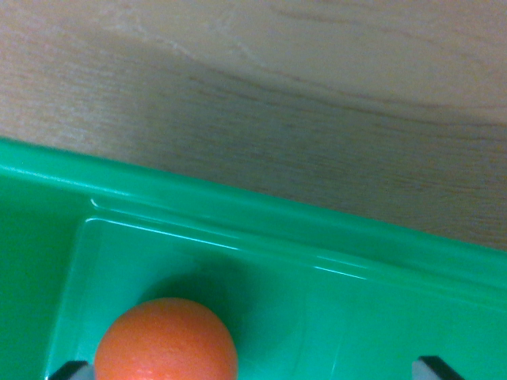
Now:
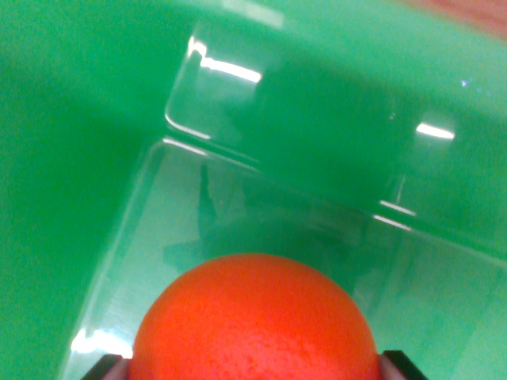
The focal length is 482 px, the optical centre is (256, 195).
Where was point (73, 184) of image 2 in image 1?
[29, 261]
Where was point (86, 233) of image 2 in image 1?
[43, 292]
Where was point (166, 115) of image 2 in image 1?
[92, 201]
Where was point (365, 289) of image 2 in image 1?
[246, 302]
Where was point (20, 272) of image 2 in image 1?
[0, 324]
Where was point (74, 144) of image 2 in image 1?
[26, 236]
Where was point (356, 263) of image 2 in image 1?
[237, 285]
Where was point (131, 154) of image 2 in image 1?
[69, 232]
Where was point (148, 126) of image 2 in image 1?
[79, 211]
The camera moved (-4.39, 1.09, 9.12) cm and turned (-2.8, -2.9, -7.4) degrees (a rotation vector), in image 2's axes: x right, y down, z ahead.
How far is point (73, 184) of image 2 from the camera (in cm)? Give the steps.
In image 1: (29, 261)
Lens distortion: small
With the camera's turn undone = (29, 261) rotated by (2.8, 2.9, 7.4) degrees = (54, 209)
Parallax in y = 209 - 184 = 25 px
Pixels from centre = 209 - 195 = 14 px
Depth = (focal length * move down - pixels from centre * move ahead) / parallax = (482 * 1.09 - 14 * 9.12) / 25 = (525.38 - 127.68) / 25 = 397.7 / 25 = 15.9 cm
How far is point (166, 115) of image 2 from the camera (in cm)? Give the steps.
In image 1: (92, 201)
Lens distortion: small
With the camera's turn undone = (92, 201) rotated by (2.8, 2.9, 7.4) degrees = (121, 158)
Parallax in x = 121 - 166 = -45 px
Pixels from centre = 121 - 256 = -135 px
Depth = (focal length * move right - pixels from centre * move ahead) / parallax = (482 * (-4.39) - (-135) * 9.12) / (-45) = (-2115.98 - (-1231.2)) / (-45) = -884.78 / (-45) = 19.7 cm
